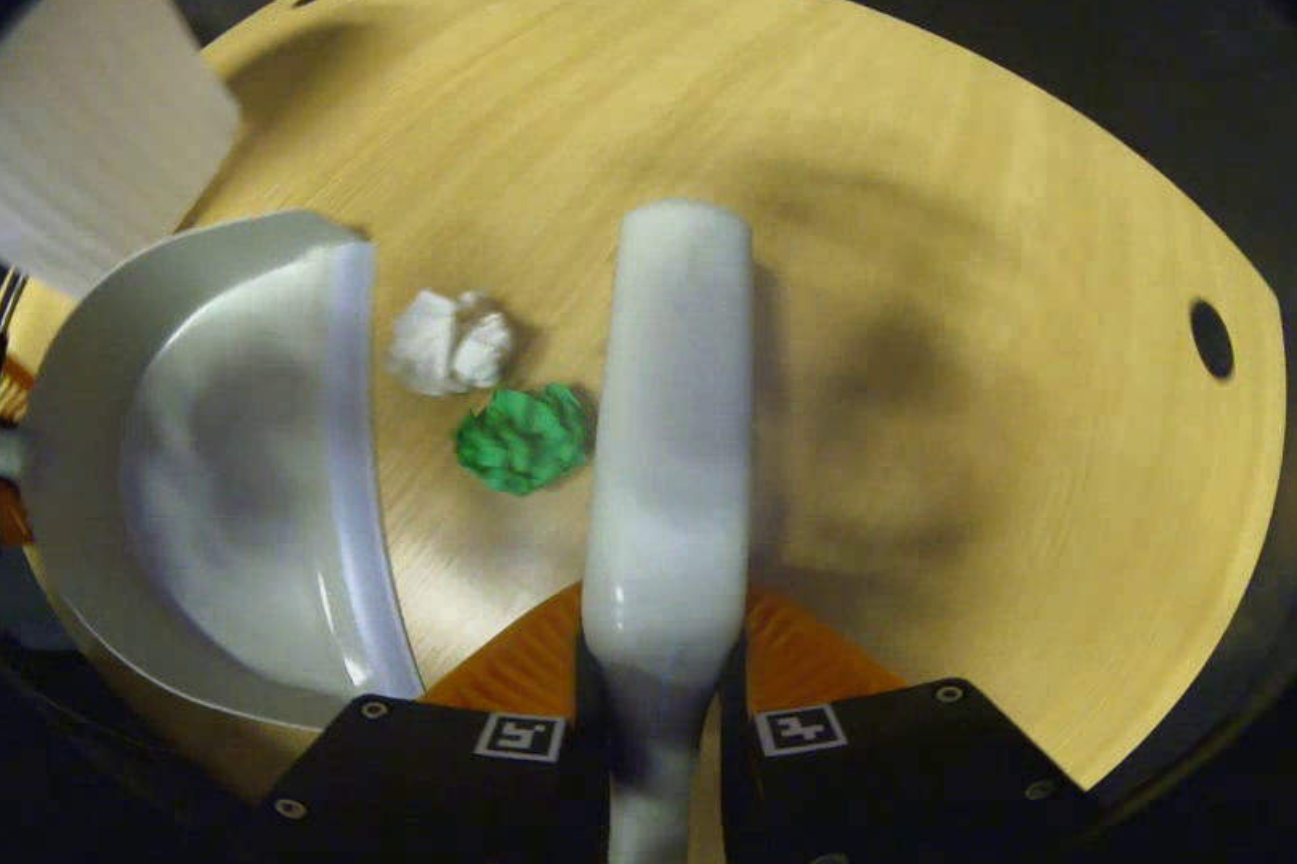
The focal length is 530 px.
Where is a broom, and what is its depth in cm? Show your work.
Location: (667, 414)
Edges: (586, 560), (748, 573)
Apparent span = √((748 - 586)² + (573 - 560)²) = 163 px
True span ≈ 3.3 cm
Depth = focal length · true span / apparent span = 530 · 3.3 / 163 = 10.7 cm
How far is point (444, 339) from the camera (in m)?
0.162
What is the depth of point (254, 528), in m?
0.166
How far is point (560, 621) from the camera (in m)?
0.107
